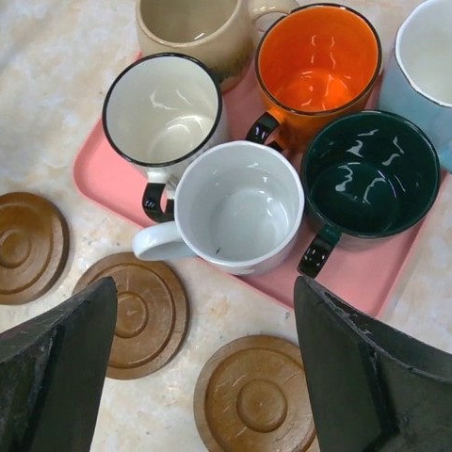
the dark green cup along-axis offset from the jaw tips - 0.17 meters
forward reach from the fingertips to the pink tray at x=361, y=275 - 0.11 meters
required lateral move for the pink tray - Right
the tan coaster at x=153, y=300 forward offset from the jaw tips along the gripper's pointing direction - 0.10 meters
end effector lateral offset to the tan coaster at x=153, y=300 - 0.05 meters left
required lateral move for the dark green cup - Right
